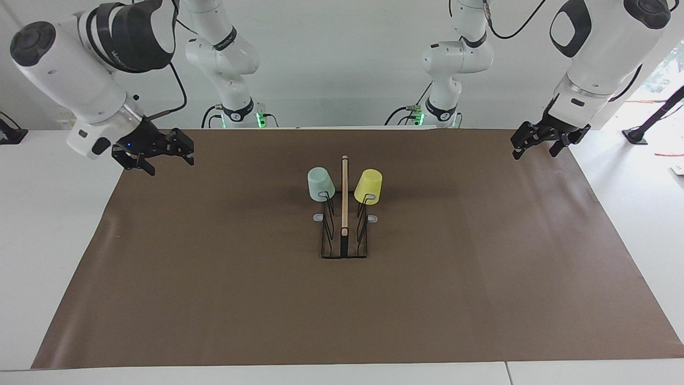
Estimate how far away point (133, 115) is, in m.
0.574
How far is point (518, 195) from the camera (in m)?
1.081
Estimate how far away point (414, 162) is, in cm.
116.2
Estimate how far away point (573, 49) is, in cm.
57.3
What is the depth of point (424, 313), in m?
0.859
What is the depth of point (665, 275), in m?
0.942
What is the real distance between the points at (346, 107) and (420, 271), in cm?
127.7
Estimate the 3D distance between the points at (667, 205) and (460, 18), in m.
0.918
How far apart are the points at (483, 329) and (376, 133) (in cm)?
73.6
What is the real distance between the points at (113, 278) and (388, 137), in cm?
97.2
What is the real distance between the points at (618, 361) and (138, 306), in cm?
121.4
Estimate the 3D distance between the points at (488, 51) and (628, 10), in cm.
66.2
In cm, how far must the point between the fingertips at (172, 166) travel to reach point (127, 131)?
18.1
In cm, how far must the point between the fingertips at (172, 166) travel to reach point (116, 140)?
18.3
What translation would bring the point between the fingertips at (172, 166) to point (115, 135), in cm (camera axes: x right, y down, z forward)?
-0.2, -3.8, -18.8
